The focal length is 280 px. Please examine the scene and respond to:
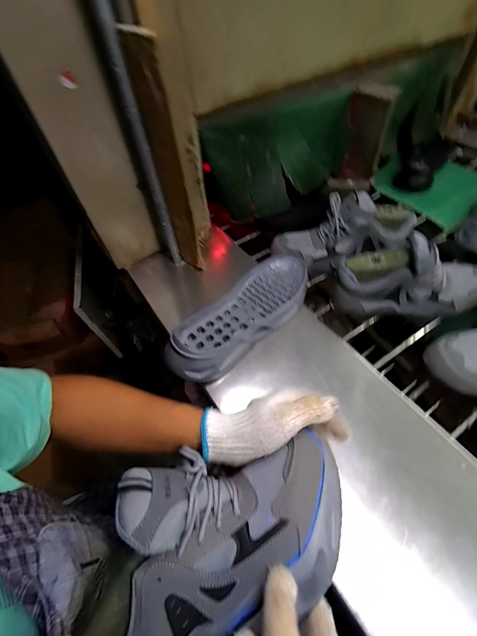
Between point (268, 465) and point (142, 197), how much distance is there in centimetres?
50.1

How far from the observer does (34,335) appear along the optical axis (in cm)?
88.5

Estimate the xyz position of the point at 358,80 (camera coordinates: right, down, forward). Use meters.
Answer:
(0.274, -0.544, 0.647)

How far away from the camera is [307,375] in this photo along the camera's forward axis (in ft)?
1.510

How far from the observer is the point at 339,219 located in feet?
1.810

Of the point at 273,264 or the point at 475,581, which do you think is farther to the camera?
the point at 273,264

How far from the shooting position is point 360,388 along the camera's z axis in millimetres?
434

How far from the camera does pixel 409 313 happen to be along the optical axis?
519 millimetres

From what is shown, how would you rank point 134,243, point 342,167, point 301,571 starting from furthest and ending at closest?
1. point 342,167
2. point 134,243
3. point 301,571

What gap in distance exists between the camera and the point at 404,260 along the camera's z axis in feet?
1.537

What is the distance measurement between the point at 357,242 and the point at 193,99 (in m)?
0.409

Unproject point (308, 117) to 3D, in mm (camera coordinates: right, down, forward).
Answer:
(156, -444, 626)

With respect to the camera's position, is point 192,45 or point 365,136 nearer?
point 192,45

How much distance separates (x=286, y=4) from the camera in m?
0.569

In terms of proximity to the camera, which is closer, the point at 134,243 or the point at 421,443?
the point at 421,443

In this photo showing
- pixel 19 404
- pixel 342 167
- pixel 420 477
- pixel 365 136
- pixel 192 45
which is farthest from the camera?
pixel 342 167

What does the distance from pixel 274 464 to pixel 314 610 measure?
0.113 meters

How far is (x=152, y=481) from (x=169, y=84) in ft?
1.794

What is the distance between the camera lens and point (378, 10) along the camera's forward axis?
2.226 ft

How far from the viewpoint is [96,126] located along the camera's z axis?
1.341 feet

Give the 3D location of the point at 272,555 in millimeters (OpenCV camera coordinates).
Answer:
(29, 204, 243)

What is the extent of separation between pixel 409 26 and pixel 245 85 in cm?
49.7

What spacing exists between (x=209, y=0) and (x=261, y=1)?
6.84 inches
